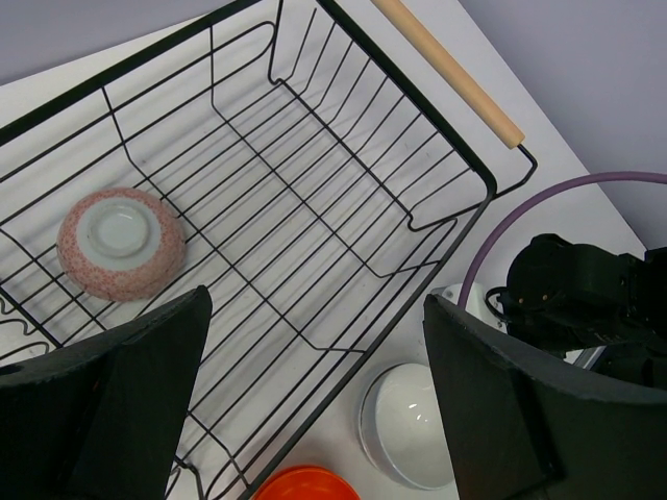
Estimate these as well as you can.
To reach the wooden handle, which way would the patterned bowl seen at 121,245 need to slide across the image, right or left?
right

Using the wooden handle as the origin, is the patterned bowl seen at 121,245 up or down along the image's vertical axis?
down

